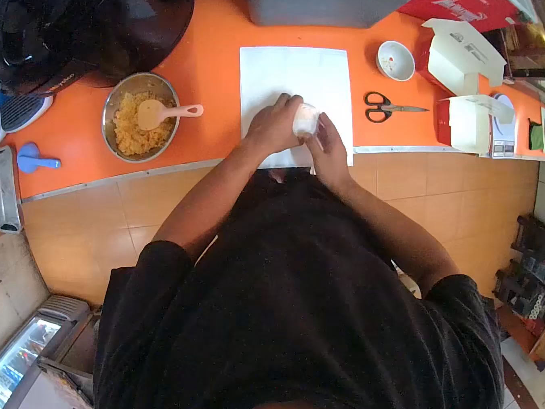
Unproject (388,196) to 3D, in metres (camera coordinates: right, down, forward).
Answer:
(0.713, -0.050, 1.412)

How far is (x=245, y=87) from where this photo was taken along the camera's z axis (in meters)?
0.504

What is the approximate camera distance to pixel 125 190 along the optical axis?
1.265m

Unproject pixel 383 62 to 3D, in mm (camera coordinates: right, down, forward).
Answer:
(278, -350, 493)

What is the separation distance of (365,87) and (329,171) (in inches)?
10.56

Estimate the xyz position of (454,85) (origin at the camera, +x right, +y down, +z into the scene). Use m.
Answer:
(0.453, -0.294, 0.434)

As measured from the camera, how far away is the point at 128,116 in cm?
47.3

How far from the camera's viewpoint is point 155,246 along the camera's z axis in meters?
0.326

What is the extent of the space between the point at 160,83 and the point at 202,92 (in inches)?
4.62

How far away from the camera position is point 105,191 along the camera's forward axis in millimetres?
1283

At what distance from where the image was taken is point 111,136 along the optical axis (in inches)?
17.96

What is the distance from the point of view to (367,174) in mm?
1425

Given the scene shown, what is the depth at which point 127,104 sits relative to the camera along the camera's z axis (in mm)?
462

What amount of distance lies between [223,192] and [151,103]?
29.1cm

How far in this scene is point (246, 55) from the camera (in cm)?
48.2

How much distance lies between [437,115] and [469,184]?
50.59 inches

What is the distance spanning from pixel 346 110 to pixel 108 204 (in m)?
1.432
